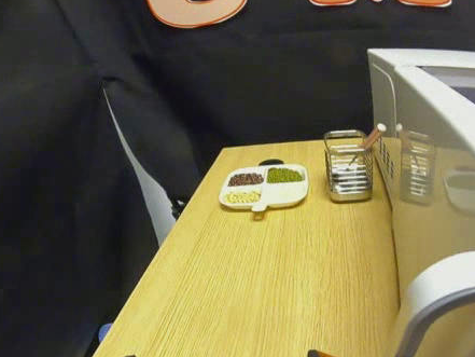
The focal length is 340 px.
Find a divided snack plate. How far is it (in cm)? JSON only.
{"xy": [265, 186], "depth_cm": 63.2}
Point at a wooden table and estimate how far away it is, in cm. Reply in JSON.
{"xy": [265, 297], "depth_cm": 40.5}
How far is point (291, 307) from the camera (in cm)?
38.0
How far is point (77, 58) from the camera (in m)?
0.811
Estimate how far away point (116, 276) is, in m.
1.044
